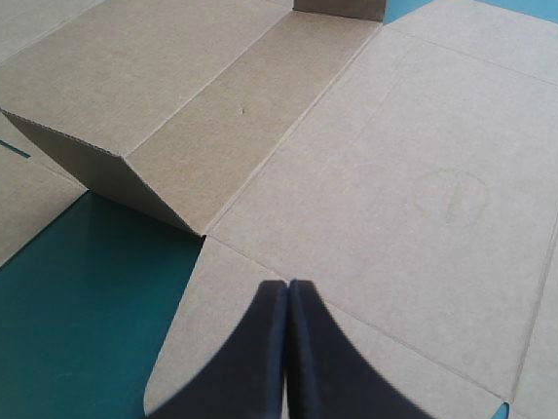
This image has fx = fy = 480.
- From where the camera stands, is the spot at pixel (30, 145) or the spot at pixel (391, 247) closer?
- The spot at pixel (391, 247)
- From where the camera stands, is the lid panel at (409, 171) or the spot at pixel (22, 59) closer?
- The lid panel at (409, 171)
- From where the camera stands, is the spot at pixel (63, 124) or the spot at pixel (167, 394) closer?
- The spot at pixel (167, 394)
